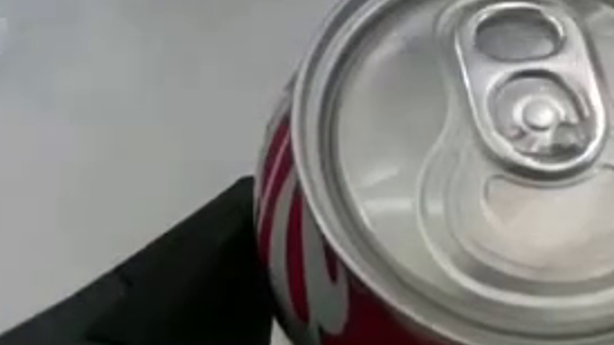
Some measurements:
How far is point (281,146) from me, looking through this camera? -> approximately 0.091 meters
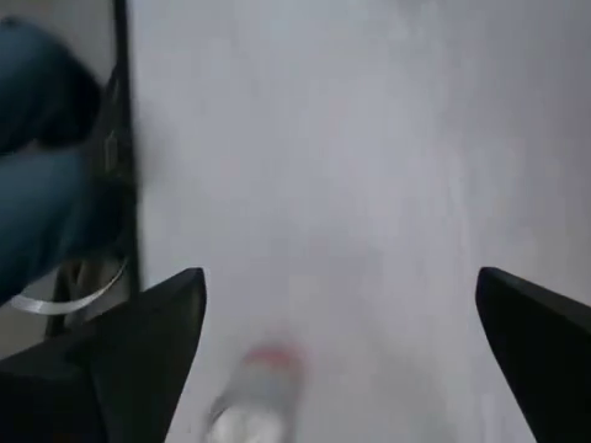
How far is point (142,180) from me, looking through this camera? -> approximately 0.440 meters
